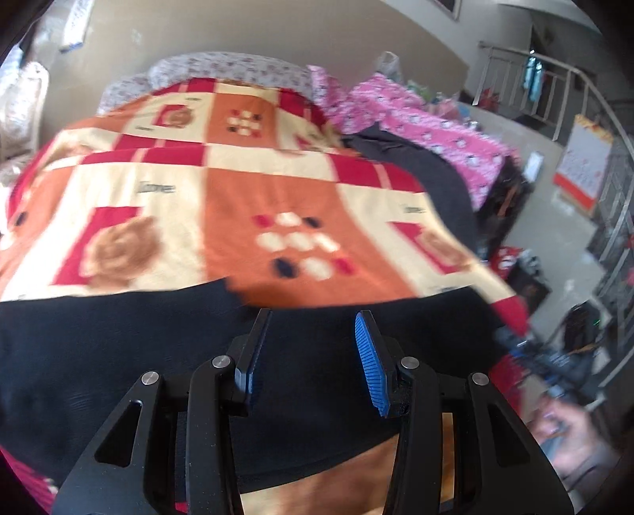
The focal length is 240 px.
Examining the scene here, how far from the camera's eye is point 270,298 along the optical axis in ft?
0.741

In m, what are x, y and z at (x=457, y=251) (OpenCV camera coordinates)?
(0.279, -0.014, 0.415)

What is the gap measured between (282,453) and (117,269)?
0.735ft

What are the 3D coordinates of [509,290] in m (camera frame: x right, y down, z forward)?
(0.369, 0.060, 0.348)

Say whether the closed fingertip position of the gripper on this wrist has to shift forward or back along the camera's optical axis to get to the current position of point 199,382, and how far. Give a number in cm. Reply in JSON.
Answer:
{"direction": "back", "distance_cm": 6.8}

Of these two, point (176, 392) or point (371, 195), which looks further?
point (371, 195)

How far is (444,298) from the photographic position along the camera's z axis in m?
0.257

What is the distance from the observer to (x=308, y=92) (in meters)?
0.945

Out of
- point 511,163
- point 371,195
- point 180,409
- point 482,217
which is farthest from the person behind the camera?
point 482,217

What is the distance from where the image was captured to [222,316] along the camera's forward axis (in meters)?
0.162

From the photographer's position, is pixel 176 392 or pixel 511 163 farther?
pixel 511 163

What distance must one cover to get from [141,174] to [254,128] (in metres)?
0.533

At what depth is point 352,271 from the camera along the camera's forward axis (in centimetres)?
29.3

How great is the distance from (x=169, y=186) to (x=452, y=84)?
7.610ft

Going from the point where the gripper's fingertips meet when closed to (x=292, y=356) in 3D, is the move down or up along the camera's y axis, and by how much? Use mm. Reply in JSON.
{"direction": "down", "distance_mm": 33}

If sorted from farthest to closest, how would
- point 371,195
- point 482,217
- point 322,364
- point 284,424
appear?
1. point 482,217
2. point 371,195
3. point 322,364
4. point 284,424

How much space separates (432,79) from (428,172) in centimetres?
140.8

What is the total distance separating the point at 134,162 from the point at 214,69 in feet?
2.606

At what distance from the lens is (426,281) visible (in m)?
0.315

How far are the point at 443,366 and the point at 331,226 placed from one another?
254 millimetres

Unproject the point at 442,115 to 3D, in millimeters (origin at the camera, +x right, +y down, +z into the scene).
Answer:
(794, -887, 1157)

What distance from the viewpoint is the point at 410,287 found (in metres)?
0.294

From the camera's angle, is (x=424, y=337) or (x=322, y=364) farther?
(x=424, y=337)

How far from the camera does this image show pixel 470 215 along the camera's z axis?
752mm

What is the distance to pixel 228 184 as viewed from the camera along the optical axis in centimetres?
36.0

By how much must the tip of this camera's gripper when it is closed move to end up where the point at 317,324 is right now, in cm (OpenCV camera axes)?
(0.3, 1.7, 5.6)

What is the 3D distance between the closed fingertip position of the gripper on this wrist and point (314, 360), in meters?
0.049
